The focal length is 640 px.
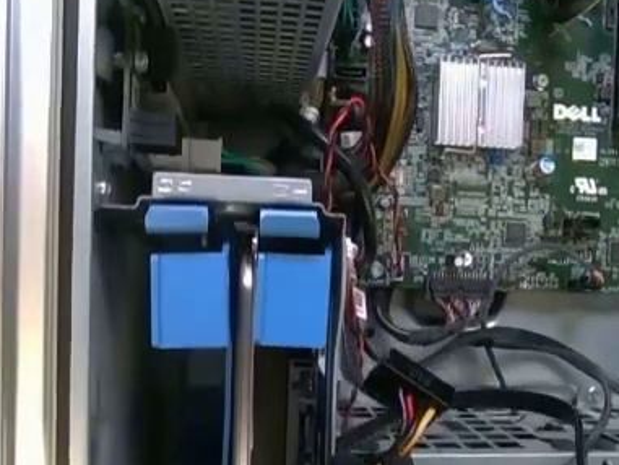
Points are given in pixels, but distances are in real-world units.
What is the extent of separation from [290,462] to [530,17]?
0.862 feet

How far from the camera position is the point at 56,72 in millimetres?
338

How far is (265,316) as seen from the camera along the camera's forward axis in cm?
18.1

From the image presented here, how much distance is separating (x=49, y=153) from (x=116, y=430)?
17.6 cm

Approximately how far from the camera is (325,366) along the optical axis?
187 millimetres

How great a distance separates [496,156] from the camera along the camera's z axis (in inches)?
12.98

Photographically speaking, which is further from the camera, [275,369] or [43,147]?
[43,147]

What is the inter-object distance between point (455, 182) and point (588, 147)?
74mm

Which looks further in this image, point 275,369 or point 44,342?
point 44,342

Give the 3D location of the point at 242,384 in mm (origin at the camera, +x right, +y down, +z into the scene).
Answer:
(-20, 45, 186)

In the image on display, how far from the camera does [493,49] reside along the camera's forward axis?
0.333 metres

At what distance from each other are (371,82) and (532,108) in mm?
114

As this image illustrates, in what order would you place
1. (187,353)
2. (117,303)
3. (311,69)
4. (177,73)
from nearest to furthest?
1. (117,303)
2. (177,73)
3. (311,69)
4. (187,353)

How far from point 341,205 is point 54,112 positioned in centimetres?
16.6

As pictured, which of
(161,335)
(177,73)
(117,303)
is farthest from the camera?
(177,73)

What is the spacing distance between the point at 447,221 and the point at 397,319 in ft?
0.184

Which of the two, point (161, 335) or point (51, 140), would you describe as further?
point (51, 140)

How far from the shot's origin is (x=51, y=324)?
33.1 centimetres

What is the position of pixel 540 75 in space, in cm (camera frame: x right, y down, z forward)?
(11.8, -7.9, 33.3)

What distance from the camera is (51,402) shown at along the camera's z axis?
0.329m

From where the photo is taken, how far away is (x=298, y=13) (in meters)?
0.199

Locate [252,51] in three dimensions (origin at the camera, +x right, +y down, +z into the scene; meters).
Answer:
(-0.020, -0.063, 0.232)

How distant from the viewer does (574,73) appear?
337 mm
